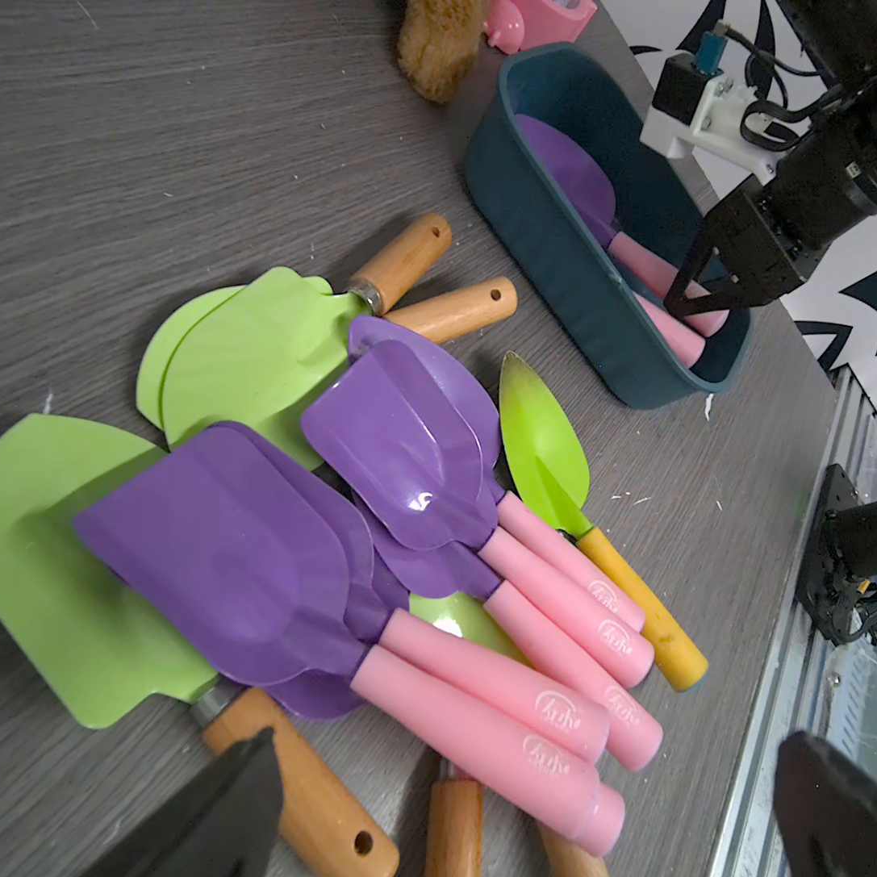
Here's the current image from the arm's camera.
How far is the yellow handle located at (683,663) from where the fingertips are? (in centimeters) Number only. 23.3
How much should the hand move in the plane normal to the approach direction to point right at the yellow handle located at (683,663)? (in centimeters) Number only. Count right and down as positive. 9.3, 14.1
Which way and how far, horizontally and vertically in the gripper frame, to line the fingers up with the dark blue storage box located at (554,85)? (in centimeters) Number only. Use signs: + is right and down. 2.8, -14.1
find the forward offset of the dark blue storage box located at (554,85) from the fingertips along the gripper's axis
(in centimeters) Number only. 40.9
